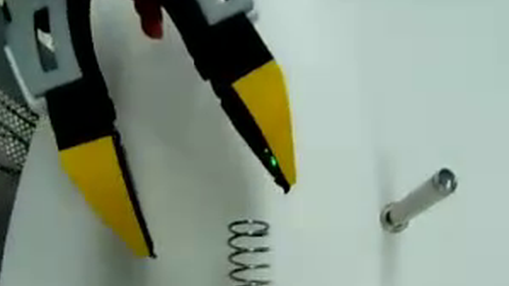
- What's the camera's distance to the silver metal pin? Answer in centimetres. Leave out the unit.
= 17.5
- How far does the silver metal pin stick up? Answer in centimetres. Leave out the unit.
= 5.9
